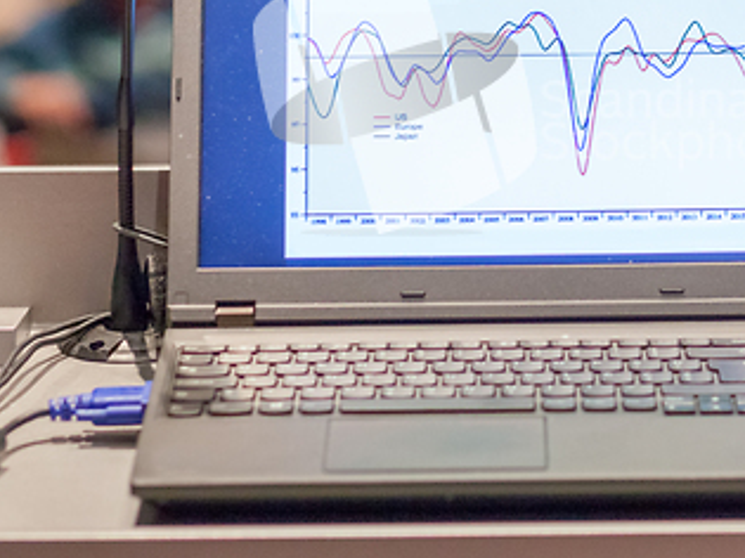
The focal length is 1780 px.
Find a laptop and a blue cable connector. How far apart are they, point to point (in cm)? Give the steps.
Laptop: pixel (538, 195), depth ≈ 91.5 cm
Blue cable connector: pixel (105, 405), depth ≈ 84.3 cm
Gap in the image plane ≈ 22.6 cm
Depth gap = 91.5 - 84.3 = 7.2 cm
Total distance = sqrt(gap in the image plane^2 + depth gap^2) = sqrt(22.6^2 + 7.2^2) = 23.7 cm
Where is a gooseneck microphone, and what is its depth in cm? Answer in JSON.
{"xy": [131, 273], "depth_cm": 95.8}
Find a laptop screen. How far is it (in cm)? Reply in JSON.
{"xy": [535, 88], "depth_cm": 92.1}
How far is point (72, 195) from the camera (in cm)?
98.6
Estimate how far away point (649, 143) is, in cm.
91.8
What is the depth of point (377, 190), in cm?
91.2
